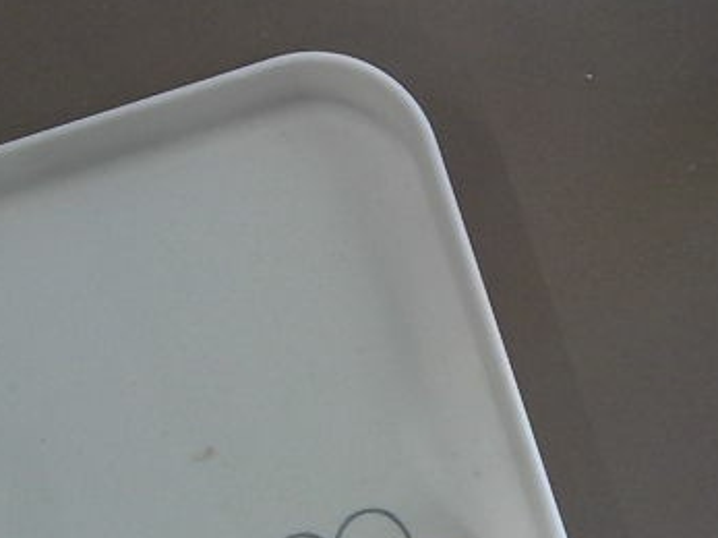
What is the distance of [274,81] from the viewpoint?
0.27m

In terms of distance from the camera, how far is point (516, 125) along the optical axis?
0.859 ft

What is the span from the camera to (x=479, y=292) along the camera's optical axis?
25.5cm

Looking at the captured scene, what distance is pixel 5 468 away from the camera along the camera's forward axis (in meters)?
0.27

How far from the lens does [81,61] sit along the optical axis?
27.4cm

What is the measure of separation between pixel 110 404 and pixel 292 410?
0.163 ft

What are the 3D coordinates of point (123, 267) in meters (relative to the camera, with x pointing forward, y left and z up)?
(0.268, 0.065, 0.000)

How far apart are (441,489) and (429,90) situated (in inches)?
4.30

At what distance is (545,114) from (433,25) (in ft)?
0.13

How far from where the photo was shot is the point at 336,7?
269mm

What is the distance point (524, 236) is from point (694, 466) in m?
0.08

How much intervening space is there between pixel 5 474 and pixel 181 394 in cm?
5.2

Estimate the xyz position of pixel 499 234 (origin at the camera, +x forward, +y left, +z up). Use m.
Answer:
(0.260, -0.039, 0.009)

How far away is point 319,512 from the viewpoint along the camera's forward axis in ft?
0.85

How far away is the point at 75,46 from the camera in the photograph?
0.28 meters

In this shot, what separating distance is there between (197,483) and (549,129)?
13.6 cm

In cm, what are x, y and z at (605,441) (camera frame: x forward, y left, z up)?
(25.4, -6.6, -4.6)

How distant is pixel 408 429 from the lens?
0.849 feet
